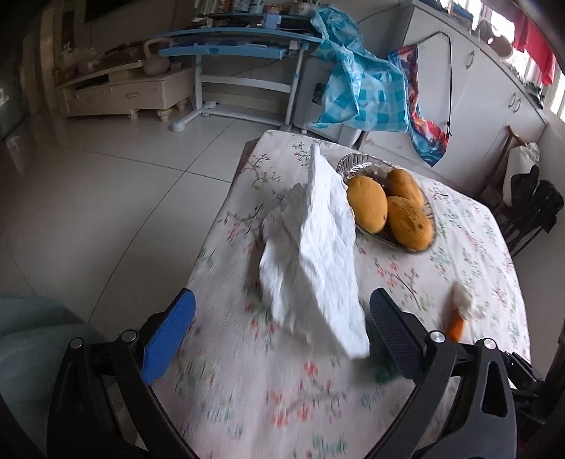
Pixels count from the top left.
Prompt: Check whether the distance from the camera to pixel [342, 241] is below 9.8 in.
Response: Yes

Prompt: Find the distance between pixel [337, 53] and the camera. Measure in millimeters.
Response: 672 mm

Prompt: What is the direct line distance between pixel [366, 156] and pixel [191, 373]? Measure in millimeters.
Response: 311 mm

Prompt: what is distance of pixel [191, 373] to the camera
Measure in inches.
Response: 5 in

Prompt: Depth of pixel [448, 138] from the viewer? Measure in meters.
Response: 0.84 m

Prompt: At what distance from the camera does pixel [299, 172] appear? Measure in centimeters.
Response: 25 cm

